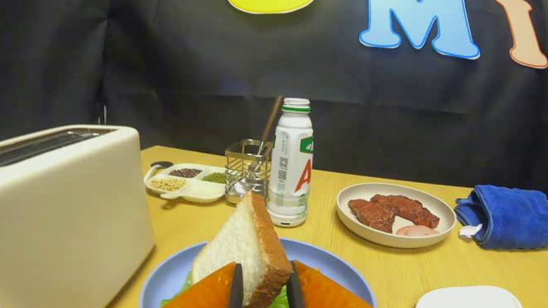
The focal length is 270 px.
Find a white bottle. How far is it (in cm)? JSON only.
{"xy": [291, 164], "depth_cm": 37.0}
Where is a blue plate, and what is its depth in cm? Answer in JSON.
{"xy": [335, 272], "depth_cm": 26.1}
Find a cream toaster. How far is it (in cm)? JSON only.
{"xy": [40, 226], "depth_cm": 12.5}
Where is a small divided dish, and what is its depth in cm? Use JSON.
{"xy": [185, 181], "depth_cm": 50.1}
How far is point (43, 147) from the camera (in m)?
0.195
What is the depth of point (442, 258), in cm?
28.9
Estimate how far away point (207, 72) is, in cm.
74.7
